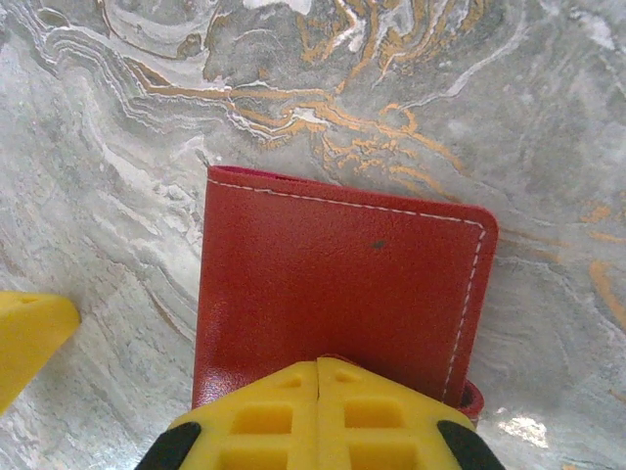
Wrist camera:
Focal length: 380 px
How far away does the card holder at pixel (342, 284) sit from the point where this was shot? Around 0.090 m
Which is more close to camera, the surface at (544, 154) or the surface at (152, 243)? The surface at (544, 154)
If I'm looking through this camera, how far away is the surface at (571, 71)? Around 0.080 m
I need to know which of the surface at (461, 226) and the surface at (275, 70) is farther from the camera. The surface at (275, 70)
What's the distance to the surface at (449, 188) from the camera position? Around 0.093 m
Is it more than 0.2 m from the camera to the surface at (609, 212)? No
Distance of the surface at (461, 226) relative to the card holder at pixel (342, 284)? Around 0.029 m
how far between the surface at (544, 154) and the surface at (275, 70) Around 0.072 m
